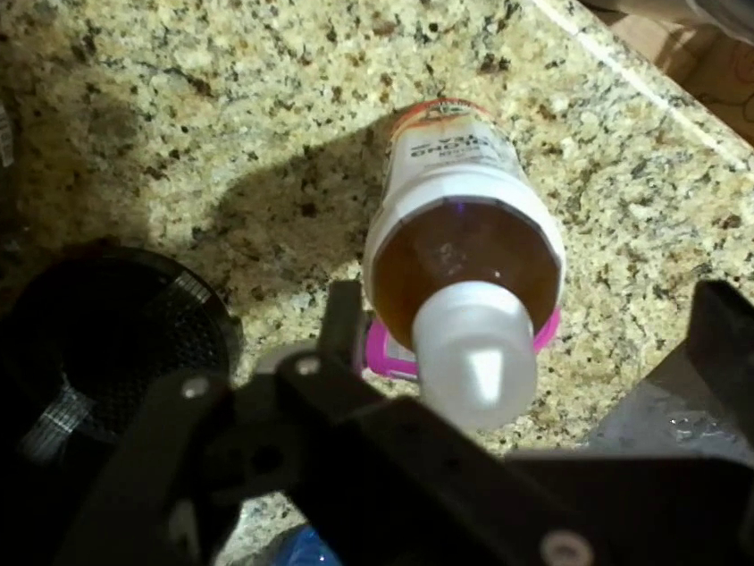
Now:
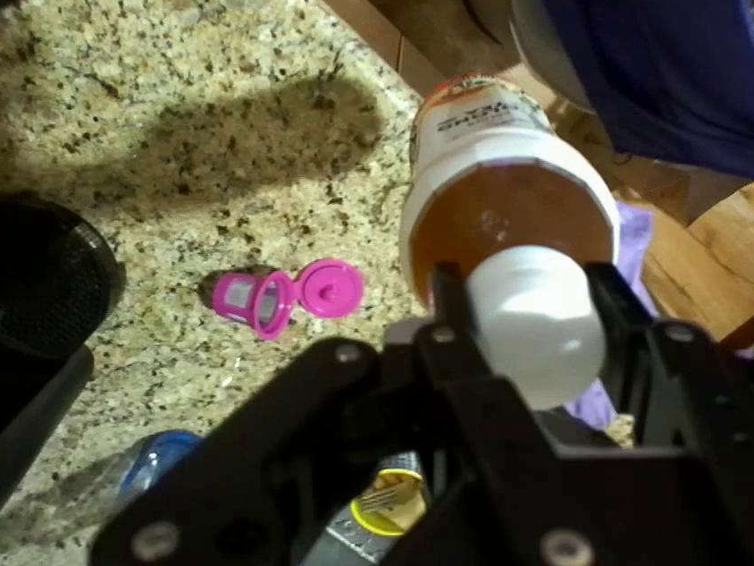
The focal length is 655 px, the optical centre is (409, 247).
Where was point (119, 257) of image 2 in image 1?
[231, 309]
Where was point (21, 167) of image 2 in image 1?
[95, 207]
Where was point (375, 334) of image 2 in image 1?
[575, 373]
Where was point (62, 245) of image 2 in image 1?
[162, 304]
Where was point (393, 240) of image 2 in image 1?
[598, 244]
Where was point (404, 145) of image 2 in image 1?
[609, 109]
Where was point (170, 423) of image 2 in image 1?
hidden
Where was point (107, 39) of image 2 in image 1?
[190, 16]
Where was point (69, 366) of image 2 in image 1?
hidden
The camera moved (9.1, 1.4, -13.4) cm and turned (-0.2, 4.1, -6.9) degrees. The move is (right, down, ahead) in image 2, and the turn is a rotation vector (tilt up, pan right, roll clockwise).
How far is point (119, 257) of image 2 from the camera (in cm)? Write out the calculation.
Same point in image 1: (231, 309)
Lens distortion: small
Without the rotation = (231, 309) rotated by (0.2, -4.1, 6.9) degrees = (174, 283)
Parallax in x = 174 - 119 = 55 px
Pixels from centre = 174 - 409 = -235 px
Depth = (focal length × move right - pixels from centre × move ahead) / parallax = (655 × 9.1 - (-235) × (-13.4)) / 55 = (5960.5 - 3149) / 55 = 2811.5 / 55 = 51.1 cm
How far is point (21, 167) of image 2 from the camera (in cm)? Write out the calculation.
Same point in image 1: (95, 207)
Lens distortion: small
Without the rotation = (95, 207) rotated by (0.2, -4.1, 6.9) degrees = (43, 161)
Parallax in x = 43 - 21 = 22 px
Pixels from centre = 43 - 409 = -366 px
Depth = (focal length × move right - pixels from centre × move ahead) / parallax = (655 × 9.1 - (-366) × (-13.4)) / 22 = (5960.5 - 4904.4) / 22 = 1056.1 / 22 = 48.0 cm
